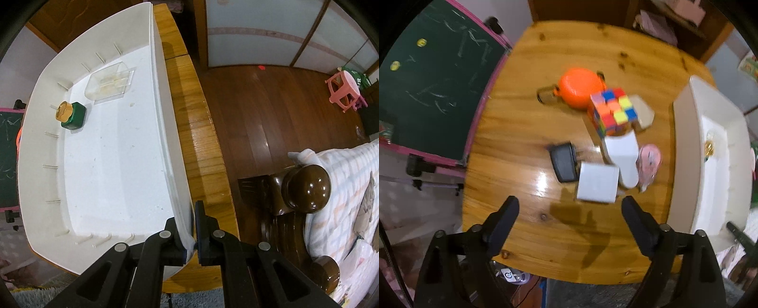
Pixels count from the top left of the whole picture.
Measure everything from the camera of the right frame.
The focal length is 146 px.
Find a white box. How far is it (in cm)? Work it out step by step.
Location: (598, 186)
Edges: (595, 201), (600, 163)
Size in the image = √((600 − 595)² + (201 − 163)²) = 38 px
Physical size ≈ 5.3 cm
Depth = focal length × physical size ÷ size in the image = 146 × 5.3 ÷ 38 = 20.4 cm
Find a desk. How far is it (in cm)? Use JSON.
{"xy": [526, 132], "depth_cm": 24.3}
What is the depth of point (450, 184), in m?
0.410
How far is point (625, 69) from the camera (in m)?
0.258
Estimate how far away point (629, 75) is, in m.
0.255
